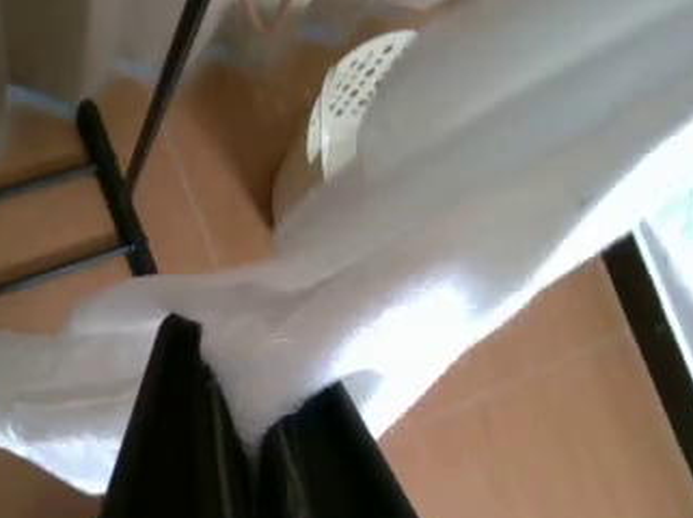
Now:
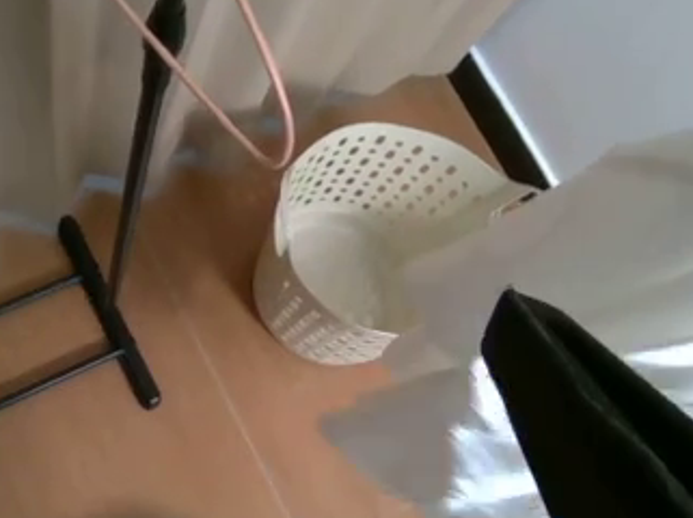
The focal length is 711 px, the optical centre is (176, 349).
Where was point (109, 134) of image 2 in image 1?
[141, 15]
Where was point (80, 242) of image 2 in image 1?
[99, 130]
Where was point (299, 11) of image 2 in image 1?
out of view
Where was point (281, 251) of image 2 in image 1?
[312, 159]
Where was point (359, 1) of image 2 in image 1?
out of view
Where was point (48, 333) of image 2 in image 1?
[57, 222]
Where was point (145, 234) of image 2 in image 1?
[167, 130]
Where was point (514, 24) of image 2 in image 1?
out of view
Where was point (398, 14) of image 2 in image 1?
out of view
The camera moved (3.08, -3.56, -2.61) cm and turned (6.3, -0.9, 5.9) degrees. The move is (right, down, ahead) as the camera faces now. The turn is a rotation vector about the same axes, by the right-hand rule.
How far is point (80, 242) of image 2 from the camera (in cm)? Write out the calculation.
Same point in image 1: (99, 130)
Lens distortion: small
Without the rotation = (99, 130) rotated by (-6.3, 0.9, -5.9) degrees = (95, 221)
Parallax in y = 221 - 242 = -21 px
Pixels from centre = 221 - 349 = -128 px
Depth = (focal length × move down - pixels from centre × move ahead) / parallax = (711 × (-3.56) - (-128) × (-2.61)) / (-21) = (-2531.16 - 334.08) / (-21) = -2865.24 / (-21) = 136.4 cm
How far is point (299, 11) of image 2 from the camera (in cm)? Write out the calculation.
Same point in image 1: out of view, so can't triangulate
Estimated depth ≈ 103.4 cm
